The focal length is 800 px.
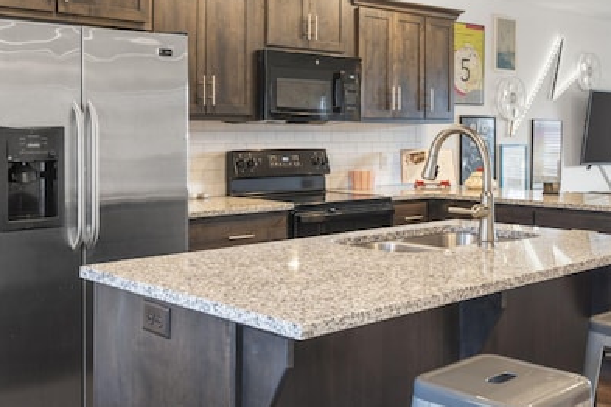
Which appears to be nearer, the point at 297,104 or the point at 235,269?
the point at 235,269

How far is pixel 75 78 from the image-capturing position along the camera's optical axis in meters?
3.38

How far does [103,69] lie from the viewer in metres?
3.45

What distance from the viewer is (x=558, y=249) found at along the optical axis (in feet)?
8.62

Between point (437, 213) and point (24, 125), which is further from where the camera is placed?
point (437, 213)

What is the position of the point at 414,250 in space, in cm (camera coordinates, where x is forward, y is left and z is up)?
(288, -39, -17)

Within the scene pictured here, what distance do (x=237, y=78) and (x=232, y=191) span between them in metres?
0.74

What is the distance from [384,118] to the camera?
5.35 metres

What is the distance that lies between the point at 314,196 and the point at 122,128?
176 cm

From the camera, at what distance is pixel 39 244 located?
11.0ft

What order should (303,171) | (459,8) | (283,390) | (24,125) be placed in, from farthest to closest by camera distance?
1. (459,8)
2. (303,171)
3. (24,125)
4. (283,390)

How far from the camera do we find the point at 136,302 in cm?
216

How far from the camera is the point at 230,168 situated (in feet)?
16.0

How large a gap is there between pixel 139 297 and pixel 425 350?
0.83 m

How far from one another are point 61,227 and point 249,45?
1665 millimetres

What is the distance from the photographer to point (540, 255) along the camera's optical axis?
98.2 inches

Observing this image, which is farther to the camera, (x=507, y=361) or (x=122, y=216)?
(x=122, y=216)

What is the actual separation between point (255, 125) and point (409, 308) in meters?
3.34

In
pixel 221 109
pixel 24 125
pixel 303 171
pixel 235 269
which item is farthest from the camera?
pixel 303 171

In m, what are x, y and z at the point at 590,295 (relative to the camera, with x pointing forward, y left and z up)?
(2.87, -1.03, -0.33)

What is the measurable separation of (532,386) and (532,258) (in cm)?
66

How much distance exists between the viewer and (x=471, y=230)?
319 centimetres

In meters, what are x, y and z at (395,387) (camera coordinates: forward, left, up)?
(2.27, -0.25, -0.52)
